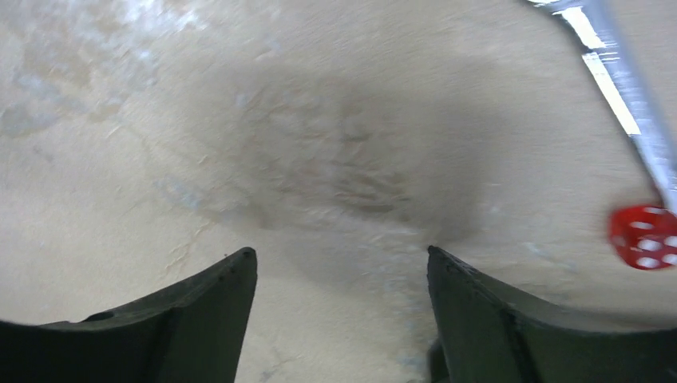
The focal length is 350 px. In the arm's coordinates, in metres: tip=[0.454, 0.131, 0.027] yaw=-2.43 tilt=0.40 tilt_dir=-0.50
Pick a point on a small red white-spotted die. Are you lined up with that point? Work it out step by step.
Small red white-spotted die: at (643, 225)
Where the gripper would land: (344, 241)
Gap right in the picture: about 0.109 m
Gap up in the picture: about 0.026 m
Picture right, in the arm's axes = (cos(yaw), sin(yaw)) = (cos(-2.43), sin(-2.43)) = (-0.757, -0.653)
Picture up, in the arm's axes = (-sin(yaw), cos(yaw)) = (0.653, -0.757)
Move = gap right * picture right + gap up * picture up = 0.109 * (-0.757, -0.653) + 0.026 * (0.653, -0.757) = (-0.066, -0.091) m
New position = tip + move = (0.454, 0.131) + (-0.066, -0.091) = (0.388, 0.040) m
Distance to move = sqrt((-0.066)^2 + (-0.091)^2) = 0.112 m
Lined up (within 0.02 m)? 0.112 >= 0.02, so no
